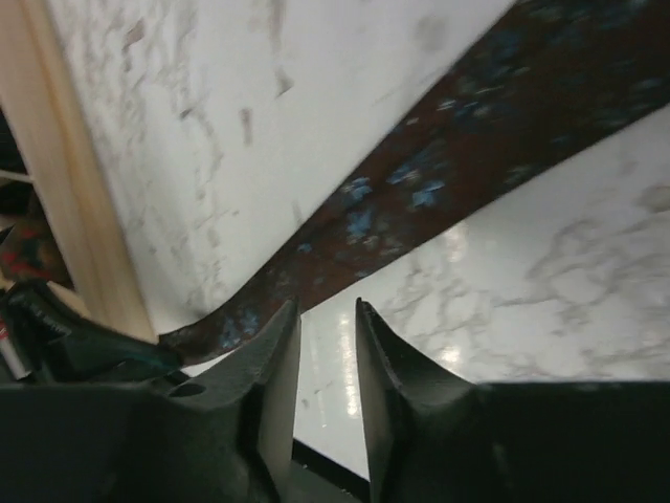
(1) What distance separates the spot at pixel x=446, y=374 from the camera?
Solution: About 8.3 cm
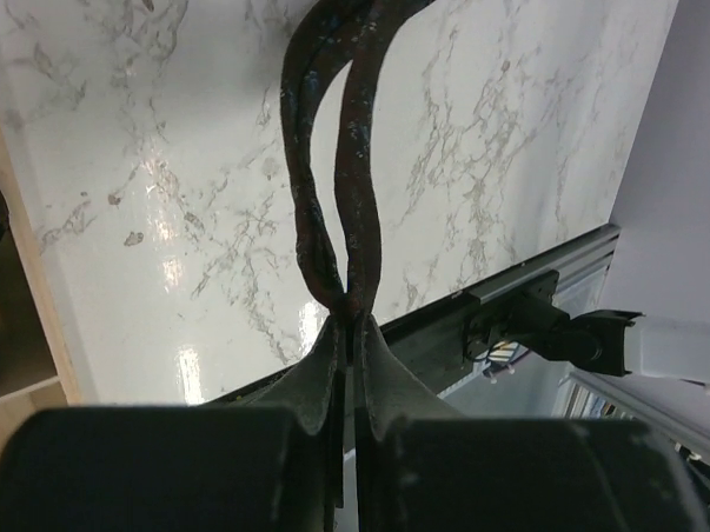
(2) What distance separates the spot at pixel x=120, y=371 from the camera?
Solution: About 28.5 cm
